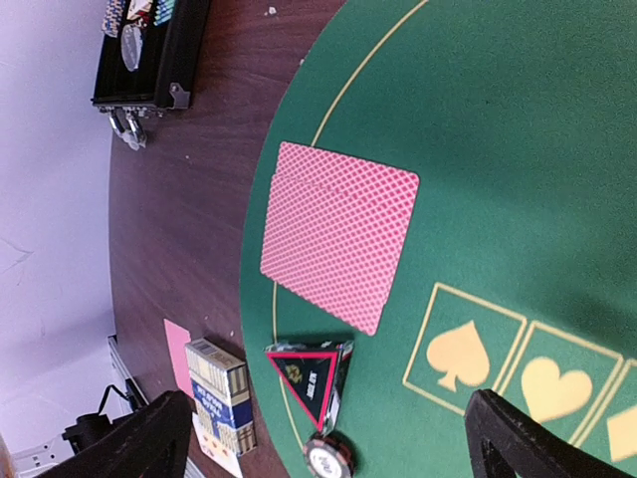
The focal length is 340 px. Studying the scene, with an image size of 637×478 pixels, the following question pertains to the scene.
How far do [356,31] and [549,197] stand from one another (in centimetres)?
12.0

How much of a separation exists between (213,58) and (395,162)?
0.18 meters

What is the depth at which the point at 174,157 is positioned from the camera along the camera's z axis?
28.6cm

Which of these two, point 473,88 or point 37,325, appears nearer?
point 473,88

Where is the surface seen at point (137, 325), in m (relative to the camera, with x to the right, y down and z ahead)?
(-0.264, 0.126, 0.421)

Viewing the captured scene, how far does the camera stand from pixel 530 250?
11.1 centimetres

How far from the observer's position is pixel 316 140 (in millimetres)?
173

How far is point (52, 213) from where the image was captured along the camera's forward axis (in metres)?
0.43

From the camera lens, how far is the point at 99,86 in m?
0.39

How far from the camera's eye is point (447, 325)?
0.14 metres

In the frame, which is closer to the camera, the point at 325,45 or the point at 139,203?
the point at 325,45

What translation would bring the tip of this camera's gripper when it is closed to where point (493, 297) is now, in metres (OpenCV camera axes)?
(0.066, -0.030, 0.030)

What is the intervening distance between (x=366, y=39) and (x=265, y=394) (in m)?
0.24

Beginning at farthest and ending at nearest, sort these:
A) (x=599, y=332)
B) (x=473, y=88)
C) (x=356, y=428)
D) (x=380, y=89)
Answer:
(x=356, y=428) > (x=380, y=89) > (x=473, y=88) > (x=599, y=332)

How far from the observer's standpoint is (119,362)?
0.55m

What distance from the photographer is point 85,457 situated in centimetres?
5.3

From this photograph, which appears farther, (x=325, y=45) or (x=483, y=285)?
(x=325, y=45)

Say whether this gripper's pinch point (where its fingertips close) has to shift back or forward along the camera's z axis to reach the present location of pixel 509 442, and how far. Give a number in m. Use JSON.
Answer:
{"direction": "back", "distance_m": 0.025}

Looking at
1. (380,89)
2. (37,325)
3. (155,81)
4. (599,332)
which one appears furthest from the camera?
(37,325)

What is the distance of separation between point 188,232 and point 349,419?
20.0 cm

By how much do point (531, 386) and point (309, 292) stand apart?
0.12 meters

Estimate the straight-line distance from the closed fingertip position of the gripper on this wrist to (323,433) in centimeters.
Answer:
11.1

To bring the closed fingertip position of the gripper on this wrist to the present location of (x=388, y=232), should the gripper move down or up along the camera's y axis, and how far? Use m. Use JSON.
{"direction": "up", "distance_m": 0.056}

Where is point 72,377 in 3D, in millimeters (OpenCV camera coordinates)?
(-528, 296, 530)

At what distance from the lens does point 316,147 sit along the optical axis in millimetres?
174

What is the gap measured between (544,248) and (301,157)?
0.422ft

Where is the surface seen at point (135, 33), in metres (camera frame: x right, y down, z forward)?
(-0.213, -0.231, 0.295)
